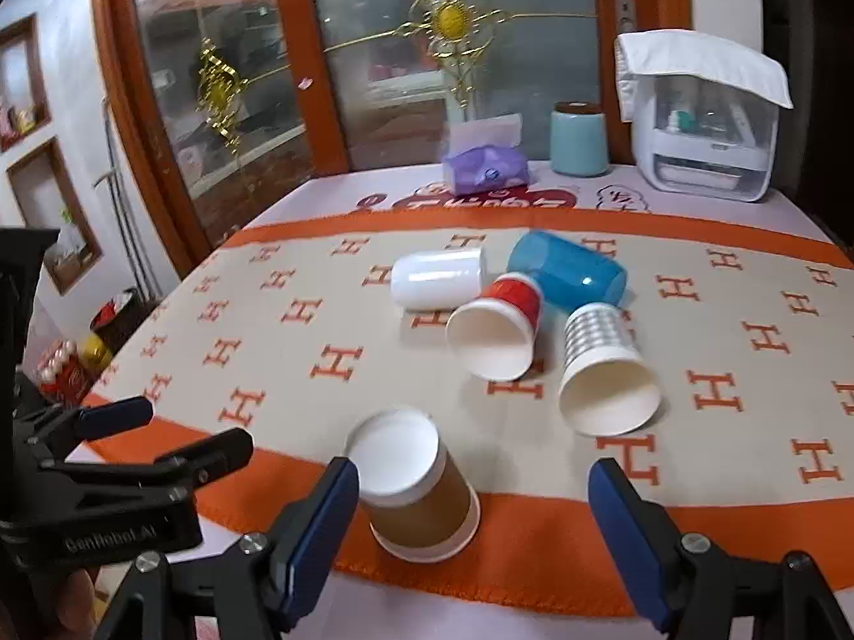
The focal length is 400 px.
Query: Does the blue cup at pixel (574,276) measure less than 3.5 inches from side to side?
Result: yes
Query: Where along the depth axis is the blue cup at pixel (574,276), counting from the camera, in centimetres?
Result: approx. 34.6 centimetres
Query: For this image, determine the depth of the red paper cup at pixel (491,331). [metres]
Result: approx. 0.311 metres
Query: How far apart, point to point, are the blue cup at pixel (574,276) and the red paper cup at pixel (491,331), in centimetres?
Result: approx. 10.0 centimetres
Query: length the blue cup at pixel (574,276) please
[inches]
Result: approx. 4.5 inches
